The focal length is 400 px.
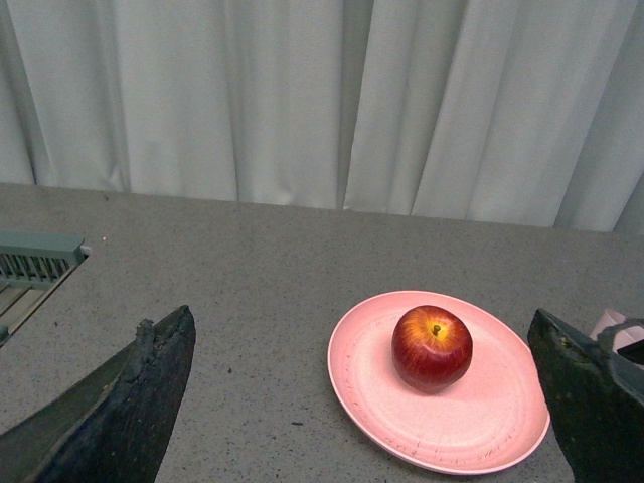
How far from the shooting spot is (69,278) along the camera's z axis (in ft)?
1.80

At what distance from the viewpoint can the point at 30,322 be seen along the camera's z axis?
47.6cm

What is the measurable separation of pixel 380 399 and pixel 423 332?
82 mm

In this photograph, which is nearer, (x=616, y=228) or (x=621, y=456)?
(x=621, y=456)

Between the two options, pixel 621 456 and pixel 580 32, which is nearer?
pixel 621 456

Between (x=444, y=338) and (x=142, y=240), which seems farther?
(x=142, y=240)

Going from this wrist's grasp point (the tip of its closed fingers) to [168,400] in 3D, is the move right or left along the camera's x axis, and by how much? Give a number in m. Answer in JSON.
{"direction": "left", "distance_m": 0.043}

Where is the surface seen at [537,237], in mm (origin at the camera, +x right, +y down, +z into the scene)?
(383, -17, 706)

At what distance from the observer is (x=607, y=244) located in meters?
0.70

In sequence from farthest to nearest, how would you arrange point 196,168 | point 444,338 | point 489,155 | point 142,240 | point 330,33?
point 196,168 > point 489,155 > point 142,240 > point 330,33 > point 444,338

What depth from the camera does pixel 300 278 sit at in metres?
0.57

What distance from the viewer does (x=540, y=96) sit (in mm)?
617

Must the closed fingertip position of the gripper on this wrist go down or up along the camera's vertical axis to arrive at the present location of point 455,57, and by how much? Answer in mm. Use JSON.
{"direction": "up", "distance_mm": 294}

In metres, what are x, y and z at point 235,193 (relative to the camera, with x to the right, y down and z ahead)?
(-0.160, -0.101, 0.754)

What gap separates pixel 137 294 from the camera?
527 mm

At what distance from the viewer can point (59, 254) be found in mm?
599

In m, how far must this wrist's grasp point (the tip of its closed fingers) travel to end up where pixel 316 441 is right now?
0.31

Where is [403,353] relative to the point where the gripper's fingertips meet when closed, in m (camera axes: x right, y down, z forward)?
(0.068, 0.084, 0.286)

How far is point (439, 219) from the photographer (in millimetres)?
736

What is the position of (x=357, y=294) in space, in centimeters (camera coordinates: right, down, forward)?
(4.9, 6.4, 54.8)

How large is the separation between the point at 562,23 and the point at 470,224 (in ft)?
1.08

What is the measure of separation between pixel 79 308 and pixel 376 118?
505mm

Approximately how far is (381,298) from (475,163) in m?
0.33

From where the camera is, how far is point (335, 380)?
398 mm

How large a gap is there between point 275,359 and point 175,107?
0.46m

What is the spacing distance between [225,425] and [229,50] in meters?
0.54

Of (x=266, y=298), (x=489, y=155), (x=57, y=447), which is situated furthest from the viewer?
(x=489, y=155)
